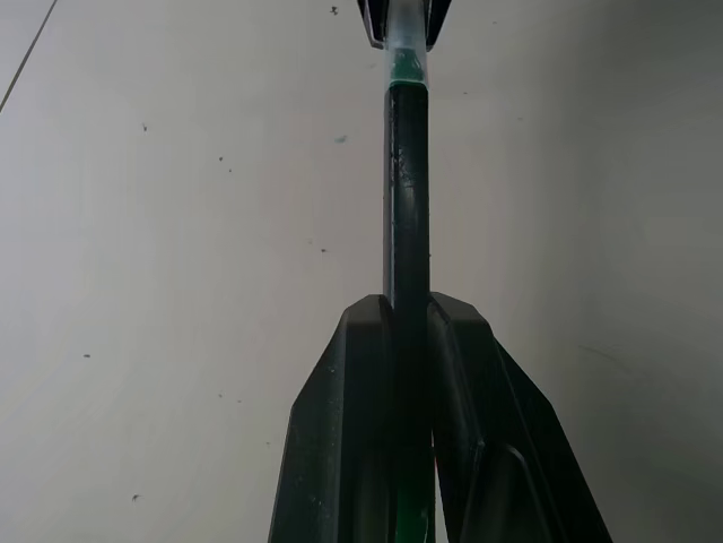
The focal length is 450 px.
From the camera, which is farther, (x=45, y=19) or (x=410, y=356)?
(x=45, y=19)

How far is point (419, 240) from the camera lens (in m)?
0.09

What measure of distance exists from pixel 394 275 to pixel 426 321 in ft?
0.04

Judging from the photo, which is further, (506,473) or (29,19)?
(29,19)

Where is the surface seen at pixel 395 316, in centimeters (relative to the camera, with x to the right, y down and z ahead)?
(0.7, 0.8, 8.5)

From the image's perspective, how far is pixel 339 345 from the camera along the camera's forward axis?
0.07 m

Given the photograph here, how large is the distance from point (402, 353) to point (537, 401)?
0.03 m

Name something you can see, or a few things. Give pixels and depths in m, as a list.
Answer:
- marker (407,204): 0.090 m

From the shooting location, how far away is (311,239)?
13.8cm

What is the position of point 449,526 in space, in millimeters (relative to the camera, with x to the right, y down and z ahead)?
(14, 40, 70)

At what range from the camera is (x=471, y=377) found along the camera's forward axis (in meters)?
0.07

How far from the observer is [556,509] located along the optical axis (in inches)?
2.13

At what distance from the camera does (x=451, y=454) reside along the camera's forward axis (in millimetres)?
69

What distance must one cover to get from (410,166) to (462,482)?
5.9cm

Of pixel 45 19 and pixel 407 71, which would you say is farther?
pixel 45 19

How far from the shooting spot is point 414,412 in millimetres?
80

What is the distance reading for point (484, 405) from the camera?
63 mm

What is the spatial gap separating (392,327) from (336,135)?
3.52 inches
